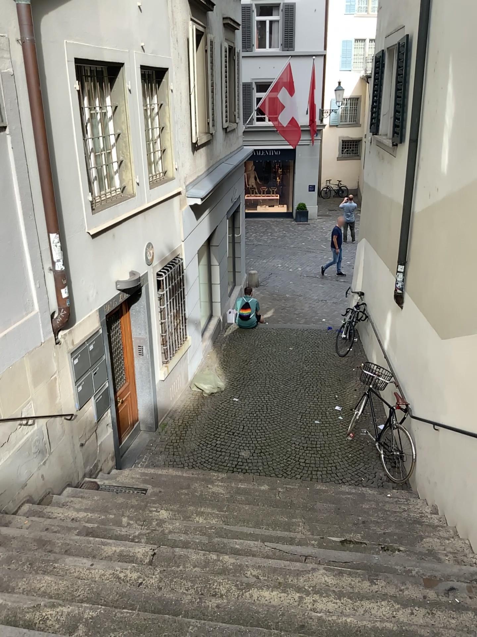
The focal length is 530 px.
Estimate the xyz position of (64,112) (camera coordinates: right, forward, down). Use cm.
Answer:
(-147, 452, -170)

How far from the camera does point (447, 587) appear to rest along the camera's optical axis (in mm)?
3182

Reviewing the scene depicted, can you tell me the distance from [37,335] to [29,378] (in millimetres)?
349

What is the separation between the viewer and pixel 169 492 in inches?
194

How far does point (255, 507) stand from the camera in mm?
4617

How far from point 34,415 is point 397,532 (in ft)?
10.1

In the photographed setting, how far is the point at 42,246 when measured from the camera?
168 inches

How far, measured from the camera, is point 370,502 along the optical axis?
4914mm

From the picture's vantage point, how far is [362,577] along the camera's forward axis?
128 inches

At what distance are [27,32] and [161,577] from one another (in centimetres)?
383

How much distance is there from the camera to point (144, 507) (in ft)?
14.7

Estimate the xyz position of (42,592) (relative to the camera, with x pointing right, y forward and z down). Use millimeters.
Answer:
(-1019, 2766, 1463)

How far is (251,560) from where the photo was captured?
341 centimetres

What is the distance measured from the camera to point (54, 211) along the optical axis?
4414 millimetres

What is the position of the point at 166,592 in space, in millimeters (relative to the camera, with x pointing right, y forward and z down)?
(-380, 2834, 1499)
